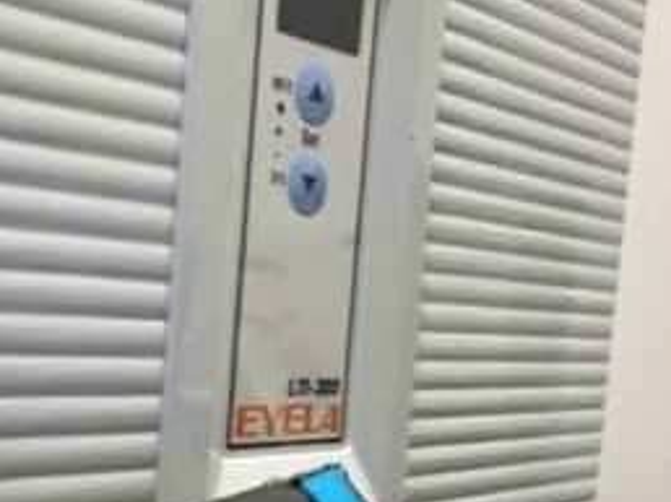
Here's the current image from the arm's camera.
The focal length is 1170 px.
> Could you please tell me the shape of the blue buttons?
The blue buttons are oval.
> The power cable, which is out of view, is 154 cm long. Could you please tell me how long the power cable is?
The power cable is 154 cm long.
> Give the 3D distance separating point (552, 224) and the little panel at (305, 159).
10.0 centimetres.
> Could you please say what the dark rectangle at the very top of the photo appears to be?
It appears to be a display screen, partly cut off by the top of the photo.
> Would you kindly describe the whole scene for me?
The photo is a close, slightly blurry view of the front of a light grey appliance. A narrow control panel runs down the middle, with ridged, slatted surfaces on both sides. A dark and bright blue object pokes in at the bottom edge, and a plain pale surface is visible at the right.
